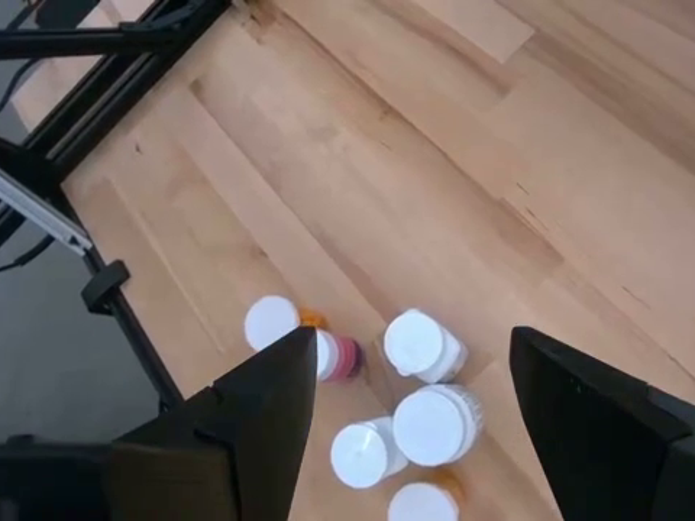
Which is horizontally closer to the image's left edge, the white bottle seen at x=424, y=352 or the white cap seen at x=272, y=317? The white cap.
Suppose the white bottle seen at x=424, y=352 and the white cap seen at x=272, y=317 swapped spots. In the image, which side of the white bottle seen at x=424, y=352 would the white cap seen at x=272, y=317 then be on: right or left? Right.
